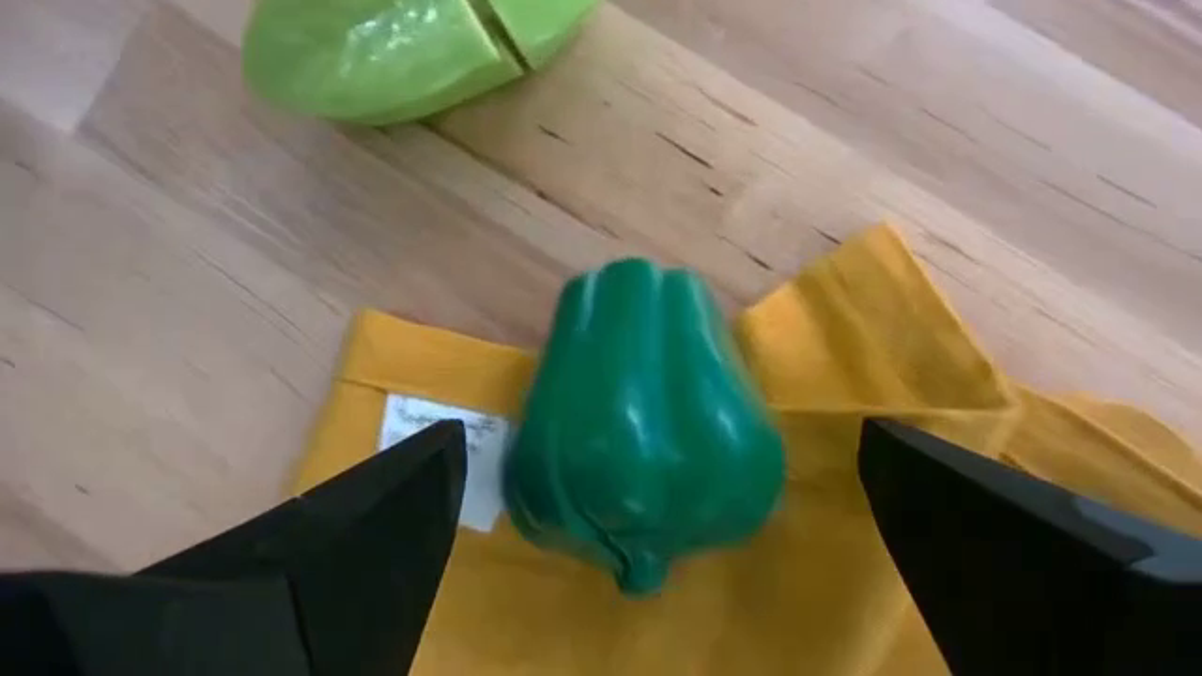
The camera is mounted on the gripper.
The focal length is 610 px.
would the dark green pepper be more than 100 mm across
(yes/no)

no

